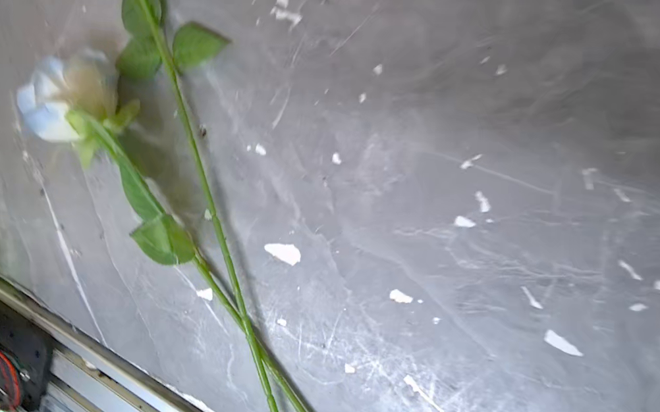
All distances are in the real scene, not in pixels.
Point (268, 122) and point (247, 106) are 2.0 centimetres apart.
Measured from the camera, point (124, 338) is 34.3 centimetres away.
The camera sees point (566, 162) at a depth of 25.4 centimetres.
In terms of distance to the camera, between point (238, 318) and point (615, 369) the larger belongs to point (238, 318).
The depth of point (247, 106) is 30.7 centimetres.
